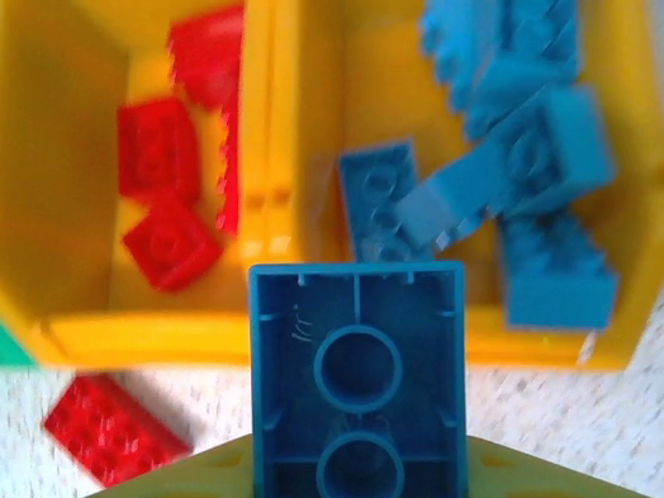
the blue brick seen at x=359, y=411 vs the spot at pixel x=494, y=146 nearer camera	the blue brick seen at x=359, y=411
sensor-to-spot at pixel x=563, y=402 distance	0.199 m
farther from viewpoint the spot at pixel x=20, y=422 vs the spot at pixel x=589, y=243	the spot at pixel x=20, y=422
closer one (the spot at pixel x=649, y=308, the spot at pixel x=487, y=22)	the spot at pixel x=649, y=308
